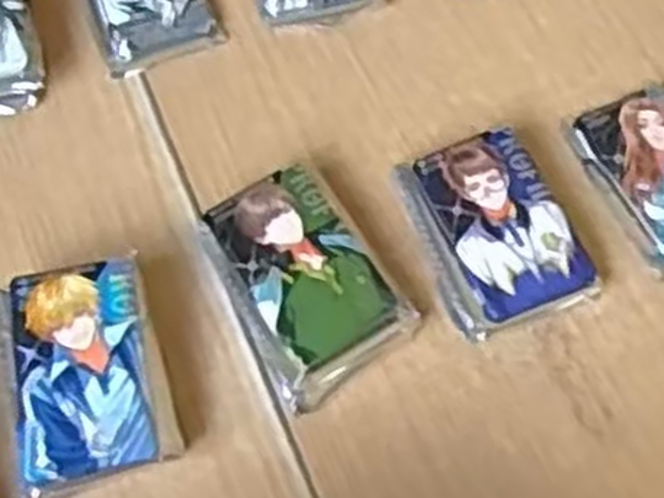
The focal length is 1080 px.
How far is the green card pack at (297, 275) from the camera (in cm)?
48.7
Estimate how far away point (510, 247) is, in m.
0.493
